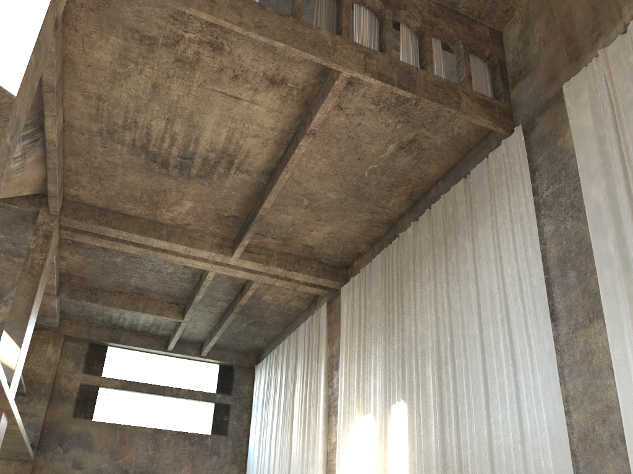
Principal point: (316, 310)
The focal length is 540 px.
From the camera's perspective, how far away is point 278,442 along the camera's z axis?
19.1 meters

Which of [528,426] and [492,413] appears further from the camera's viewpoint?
[492,413]

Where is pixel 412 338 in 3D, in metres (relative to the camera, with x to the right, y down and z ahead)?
(2.13, 0.63, 12.12)

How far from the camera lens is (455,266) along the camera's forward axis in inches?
436

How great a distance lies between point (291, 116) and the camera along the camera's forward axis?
1100 centimetres

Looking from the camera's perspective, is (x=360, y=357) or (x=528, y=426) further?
(x=360, y=357)

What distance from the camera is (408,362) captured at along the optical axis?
1198 cm

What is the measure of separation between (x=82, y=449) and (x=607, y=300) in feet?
63.1

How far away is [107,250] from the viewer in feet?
53.7

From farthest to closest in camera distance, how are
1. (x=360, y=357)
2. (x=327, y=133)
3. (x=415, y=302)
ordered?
(x=360, y=357)
(x=415, y=302)
(x=327, y=133)

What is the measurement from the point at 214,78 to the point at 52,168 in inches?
178

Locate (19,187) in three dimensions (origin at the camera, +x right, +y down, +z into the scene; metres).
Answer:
(-6.98, -2.88, 12.76)

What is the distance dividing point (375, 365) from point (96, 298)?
10714 mm

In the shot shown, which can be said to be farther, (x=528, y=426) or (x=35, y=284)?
(x=35, y=284)

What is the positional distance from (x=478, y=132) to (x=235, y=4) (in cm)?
540

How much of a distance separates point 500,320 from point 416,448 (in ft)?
10.7

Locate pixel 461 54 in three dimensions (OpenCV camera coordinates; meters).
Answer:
(2.87, -5.07, 10.75)

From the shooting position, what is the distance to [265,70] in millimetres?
9982

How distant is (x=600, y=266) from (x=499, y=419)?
2916 millimetres

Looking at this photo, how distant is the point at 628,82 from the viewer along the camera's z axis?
7891 mm

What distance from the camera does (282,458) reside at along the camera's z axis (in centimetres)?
1837

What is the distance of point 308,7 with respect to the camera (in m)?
13.5

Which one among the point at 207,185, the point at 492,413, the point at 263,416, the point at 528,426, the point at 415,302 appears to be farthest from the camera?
the point at 263,416
